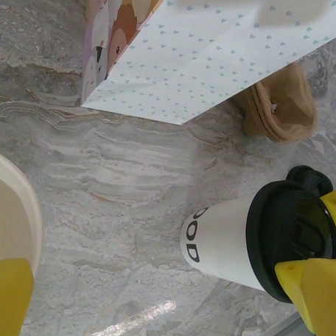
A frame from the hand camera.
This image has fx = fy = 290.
| the coffee cup @ (218, 243) depth from viewpoint | 23.4 cm. |
| pixel (181, 306) vs pixel (56, 236) farther | Pixel (181, 306). |
| the desk @ (107, 188) observed depth | 26.2 cm. |
| foreground pick, pixel (102, 322) vs pixel (302, 307) | Pixel (302, 307). |
| pixel (233, 283) vs pixel (335, 68) closest | Pixel (233, 283). |
| the desk @ (107, 188) → pixel (194, 165) length | 10.5 cm. |
| 3D distance between the coffee cup @ (218, 243) and pixel (102, 322) | 11.5 cm. |
| pixel (194, 165) observed depth | 32.2 cm. |
